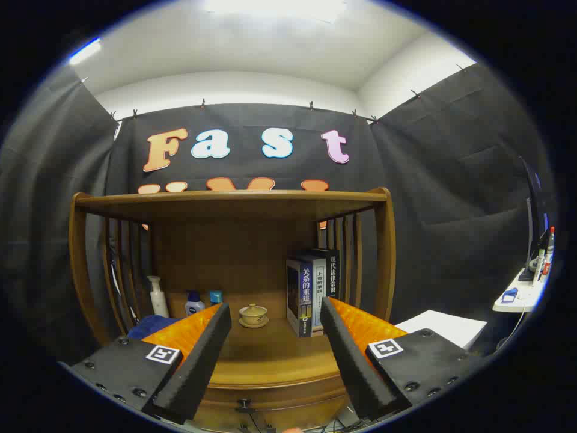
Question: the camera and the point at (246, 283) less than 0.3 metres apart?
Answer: no

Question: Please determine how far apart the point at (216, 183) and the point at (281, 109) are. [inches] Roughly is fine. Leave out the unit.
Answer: 30

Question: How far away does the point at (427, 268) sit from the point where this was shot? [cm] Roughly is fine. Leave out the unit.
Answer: 92

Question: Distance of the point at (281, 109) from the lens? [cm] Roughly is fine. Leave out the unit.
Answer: 118

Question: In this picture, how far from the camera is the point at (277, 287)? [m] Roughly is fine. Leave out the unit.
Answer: 0.60

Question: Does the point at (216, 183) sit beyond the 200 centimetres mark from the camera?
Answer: no

